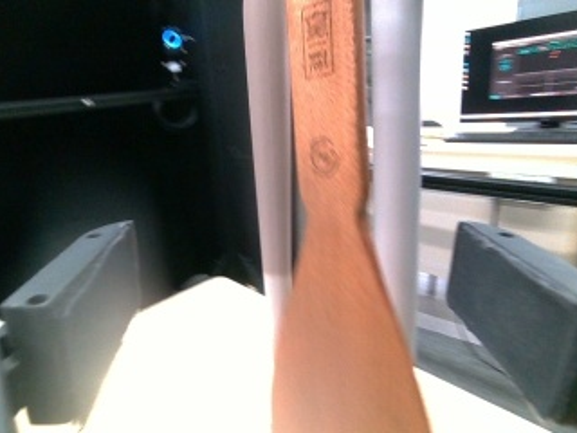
Depth estimate for the point at (199,276), please. I need it in cm.
~168 cm

Locate the lit monitor with one point.
(554,60)

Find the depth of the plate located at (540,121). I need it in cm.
This photo doesn't show any plate.

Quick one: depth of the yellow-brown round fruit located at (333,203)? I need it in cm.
I'd need a view that shows the yellow-brown round fruit, and this one doesn't.

